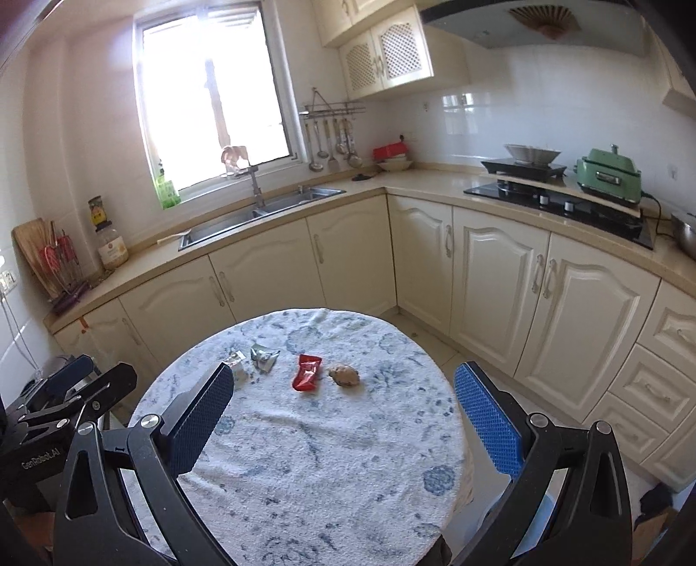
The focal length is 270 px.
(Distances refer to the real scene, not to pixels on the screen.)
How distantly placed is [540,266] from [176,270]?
4.220 feet

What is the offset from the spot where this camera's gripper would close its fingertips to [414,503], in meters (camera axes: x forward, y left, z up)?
(0.084, -0.079, -0.201)

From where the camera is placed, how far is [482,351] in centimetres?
108.1

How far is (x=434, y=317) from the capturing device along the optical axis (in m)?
1.311

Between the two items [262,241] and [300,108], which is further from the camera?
[300,108]

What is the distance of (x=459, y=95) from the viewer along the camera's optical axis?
1129 mm

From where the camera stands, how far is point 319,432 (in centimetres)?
32.2

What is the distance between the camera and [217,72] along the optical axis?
1132mm

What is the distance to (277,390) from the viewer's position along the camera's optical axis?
398 millimetres

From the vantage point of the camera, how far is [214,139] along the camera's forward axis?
129.7 centimetres

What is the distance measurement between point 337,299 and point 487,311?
27.82 inches

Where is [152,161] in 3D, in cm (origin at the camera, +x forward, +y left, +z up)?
(109.0, 104.3, 68.5)

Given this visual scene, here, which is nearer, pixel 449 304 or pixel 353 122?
pixel 449 304

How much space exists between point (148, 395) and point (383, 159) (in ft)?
5.808

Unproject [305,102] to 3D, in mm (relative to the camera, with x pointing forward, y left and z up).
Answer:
(1381, 224, 1141)

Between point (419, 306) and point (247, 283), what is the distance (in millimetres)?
875

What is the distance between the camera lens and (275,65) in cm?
127.4

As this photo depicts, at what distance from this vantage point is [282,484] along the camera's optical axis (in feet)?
0.846

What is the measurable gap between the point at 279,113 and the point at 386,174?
0.812 meters

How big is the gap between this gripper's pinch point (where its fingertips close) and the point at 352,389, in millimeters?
277

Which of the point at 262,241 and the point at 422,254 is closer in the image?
the point at 262,241

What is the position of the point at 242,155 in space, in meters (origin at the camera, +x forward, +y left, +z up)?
(1.190, 0.502, 0.662)

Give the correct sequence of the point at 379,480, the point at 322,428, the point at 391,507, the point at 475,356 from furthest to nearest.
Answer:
the point at 475,356 > the point at 322,428 > the point at 379,480 > the point at 391,507

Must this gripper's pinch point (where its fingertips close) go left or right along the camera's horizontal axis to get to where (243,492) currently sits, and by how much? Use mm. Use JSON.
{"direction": "left", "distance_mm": 124}

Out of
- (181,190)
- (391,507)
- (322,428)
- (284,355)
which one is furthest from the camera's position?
(181,190)

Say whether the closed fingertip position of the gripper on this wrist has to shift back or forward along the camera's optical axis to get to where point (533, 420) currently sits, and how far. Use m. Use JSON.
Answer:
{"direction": "back", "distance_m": 0.067}

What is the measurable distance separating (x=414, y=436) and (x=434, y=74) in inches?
54.66
